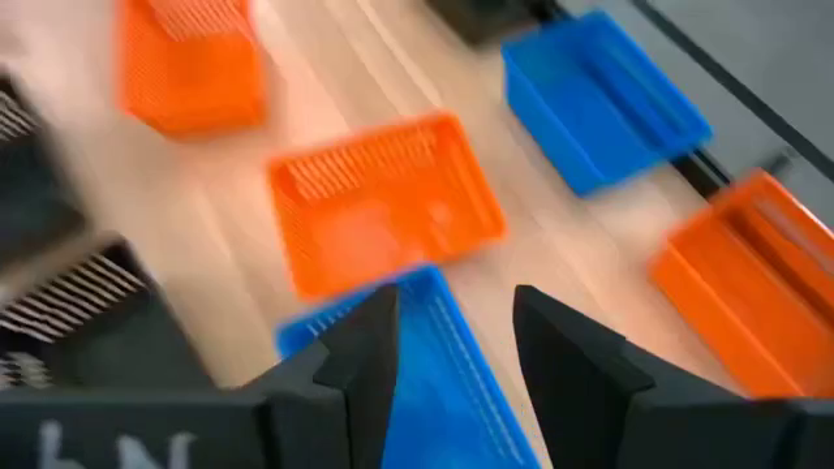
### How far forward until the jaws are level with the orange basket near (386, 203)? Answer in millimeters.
Around 250 mm to go.

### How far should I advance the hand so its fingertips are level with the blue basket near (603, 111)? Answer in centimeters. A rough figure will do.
Looks like 32 cm.

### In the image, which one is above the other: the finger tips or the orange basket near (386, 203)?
In the image, the orange basket near (386, 203) is above the finger tips.

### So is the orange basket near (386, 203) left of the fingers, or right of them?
The orange basket near (386, 203)? left.

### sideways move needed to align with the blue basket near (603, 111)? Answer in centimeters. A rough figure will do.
17 cm to the right, approximately.

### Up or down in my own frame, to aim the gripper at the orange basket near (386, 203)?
Move down.

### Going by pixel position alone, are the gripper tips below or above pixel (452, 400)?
The gripper tips appear above pixel (452, 400) in the photo.

